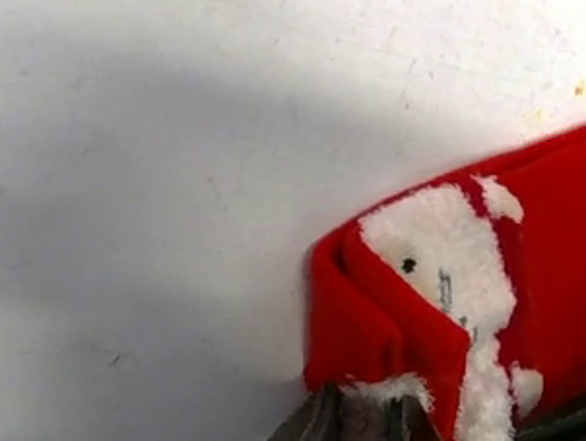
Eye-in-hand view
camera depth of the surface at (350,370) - 14.4cm
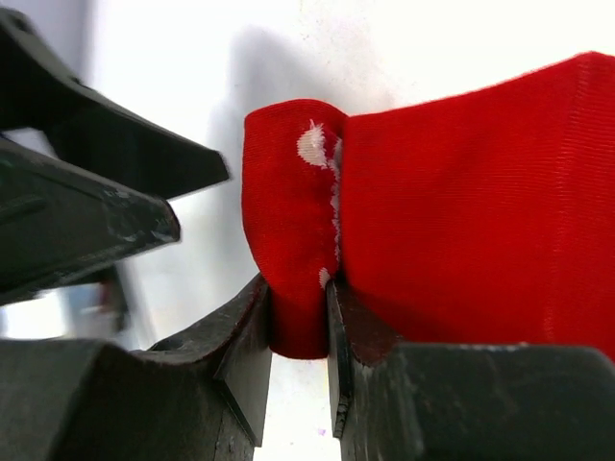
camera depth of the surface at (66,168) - 10.4cm
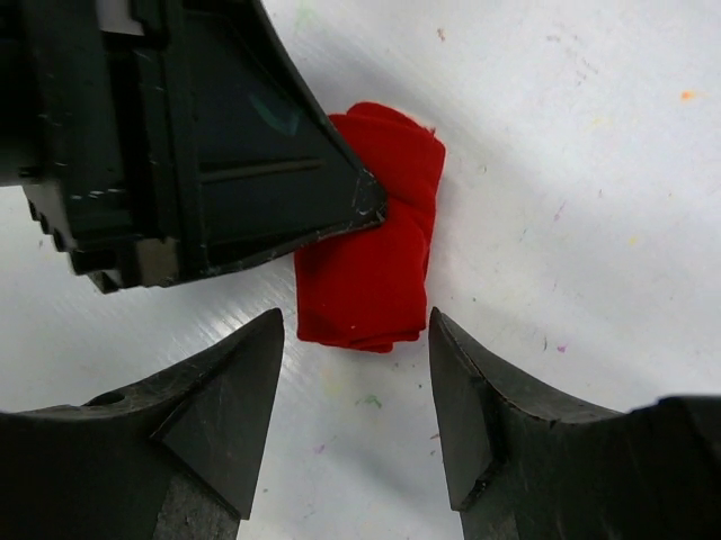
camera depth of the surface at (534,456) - 5.3cm
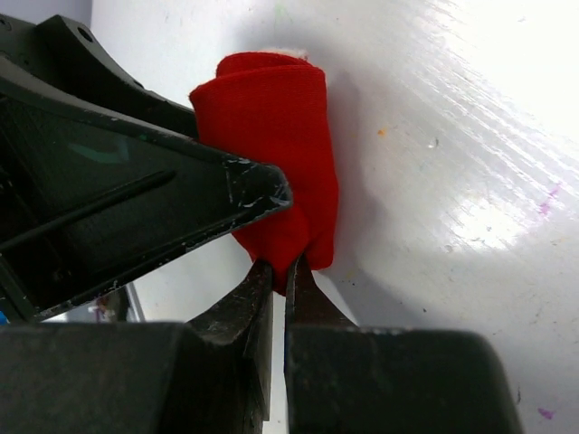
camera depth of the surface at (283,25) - 16.6cm
